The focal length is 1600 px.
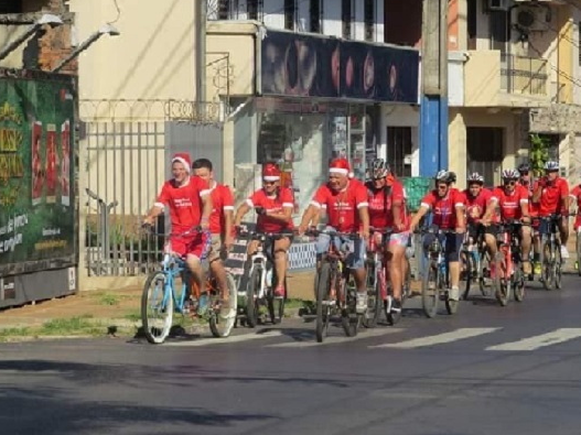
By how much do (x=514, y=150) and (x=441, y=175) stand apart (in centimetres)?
2249

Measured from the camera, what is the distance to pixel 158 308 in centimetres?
1653

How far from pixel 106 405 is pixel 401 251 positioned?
8019mm

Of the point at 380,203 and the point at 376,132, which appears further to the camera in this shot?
the point at 376,132

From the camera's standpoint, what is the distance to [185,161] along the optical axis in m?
16.9

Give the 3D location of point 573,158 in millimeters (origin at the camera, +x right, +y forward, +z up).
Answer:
(8054, 45364, 1692)

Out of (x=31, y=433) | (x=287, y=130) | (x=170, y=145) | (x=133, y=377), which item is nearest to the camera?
(x=31, y=433)

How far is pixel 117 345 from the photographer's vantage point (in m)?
16.5

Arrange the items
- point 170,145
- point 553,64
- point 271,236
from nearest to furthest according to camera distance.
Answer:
point 271,236
point 170,145
point 553,64

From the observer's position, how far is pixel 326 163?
32.8m

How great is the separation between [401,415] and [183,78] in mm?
16604

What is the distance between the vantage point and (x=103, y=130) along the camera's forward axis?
915 inches

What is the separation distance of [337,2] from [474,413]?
2203 centimetres

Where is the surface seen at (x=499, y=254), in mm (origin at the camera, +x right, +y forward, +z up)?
(2908, 22154, -520)

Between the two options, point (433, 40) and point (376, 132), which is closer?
point (433, 40)

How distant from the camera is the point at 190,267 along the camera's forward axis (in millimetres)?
16596

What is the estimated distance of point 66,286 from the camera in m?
21.4

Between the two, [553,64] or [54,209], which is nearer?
[54,209]

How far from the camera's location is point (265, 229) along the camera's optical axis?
19.0m

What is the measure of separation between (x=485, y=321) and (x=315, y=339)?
342 centimetres

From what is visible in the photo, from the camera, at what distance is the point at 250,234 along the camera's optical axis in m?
19.0

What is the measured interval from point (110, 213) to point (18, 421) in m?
12.4

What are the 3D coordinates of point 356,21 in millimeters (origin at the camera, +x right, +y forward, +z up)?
(1397, 33712, 4145)
